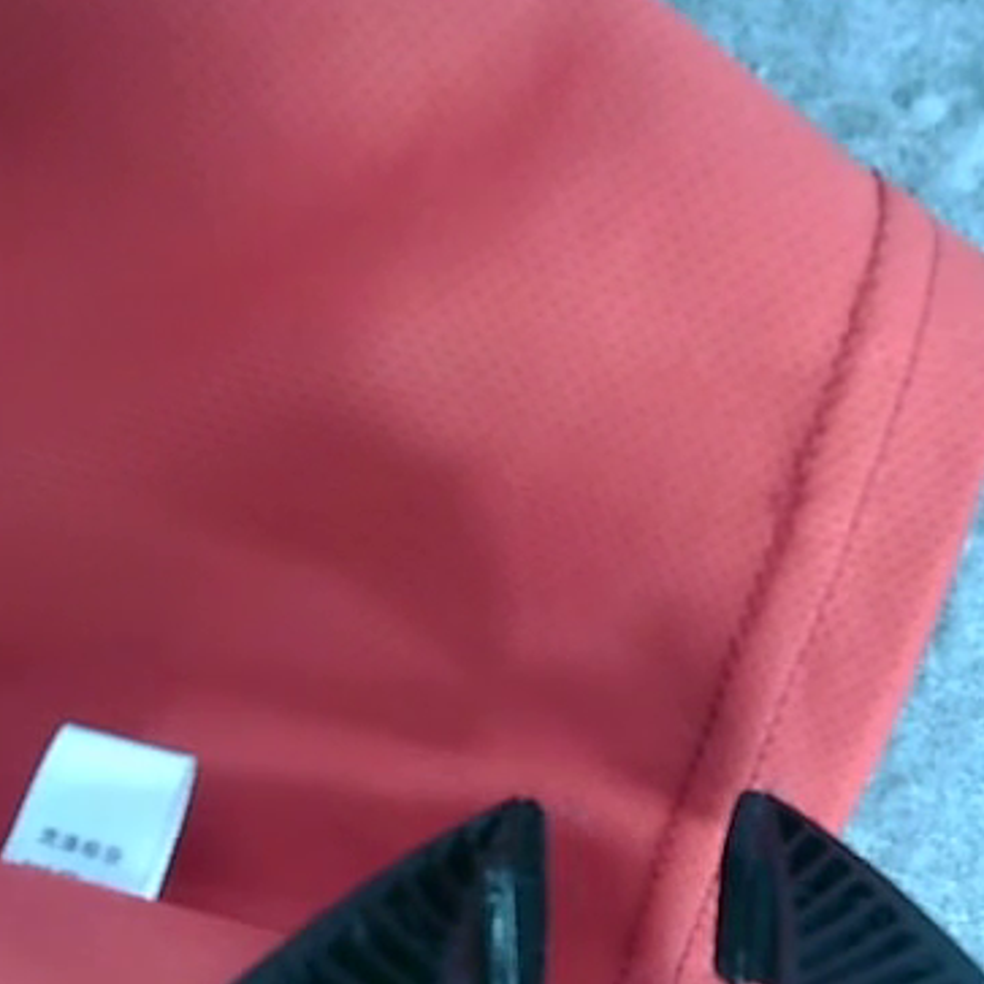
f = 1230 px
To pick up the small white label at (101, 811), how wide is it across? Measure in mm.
Roughly 17 millimeters.
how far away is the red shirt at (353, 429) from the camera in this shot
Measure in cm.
Roughly 12.9 centimeters.
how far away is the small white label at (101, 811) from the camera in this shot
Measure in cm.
Roughly 13.3 centimeters.
